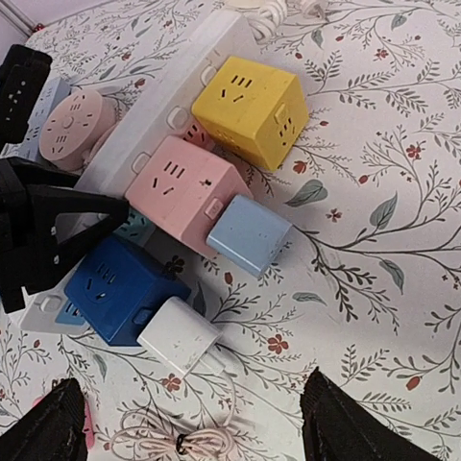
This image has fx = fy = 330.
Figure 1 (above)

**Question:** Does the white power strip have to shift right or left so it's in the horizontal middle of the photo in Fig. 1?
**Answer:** right

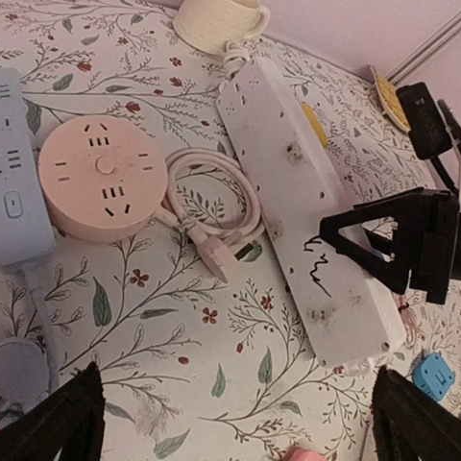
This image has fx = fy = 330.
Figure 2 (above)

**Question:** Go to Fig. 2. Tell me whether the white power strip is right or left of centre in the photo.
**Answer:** right

